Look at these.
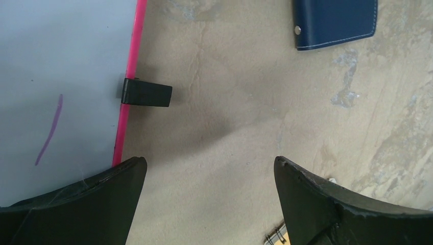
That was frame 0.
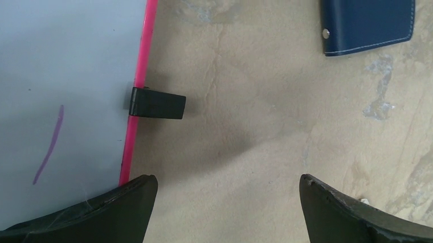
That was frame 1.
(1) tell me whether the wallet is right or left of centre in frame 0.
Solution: right
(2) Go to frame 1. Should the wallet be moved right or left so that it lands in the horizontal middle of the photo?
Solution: left
